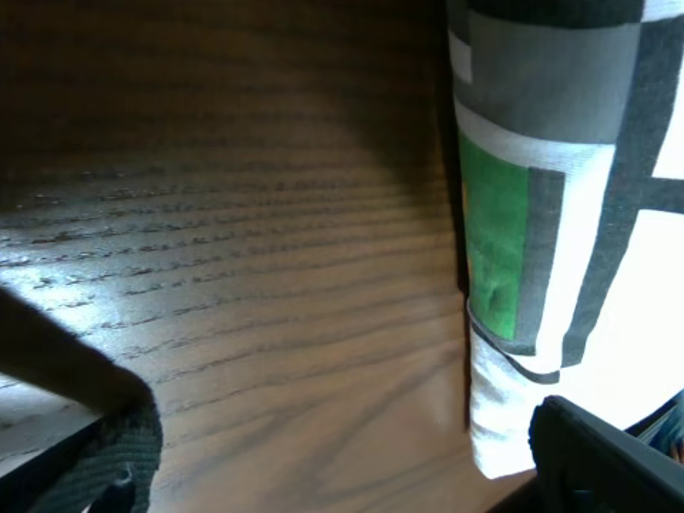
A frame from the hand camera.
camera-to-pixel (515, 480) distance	0.331 metres
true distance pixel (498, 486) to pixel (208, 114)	0.327 metres
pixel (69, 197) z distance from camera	0.069 metres
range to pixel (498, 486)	0.314 metres
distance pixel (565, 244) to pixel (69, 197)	0.092 metres
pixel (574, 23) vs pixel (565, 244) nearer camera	pixel (574, 23)
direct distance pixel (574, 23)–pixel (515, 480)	0.343 metres
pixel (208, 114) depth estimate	0.075 metres
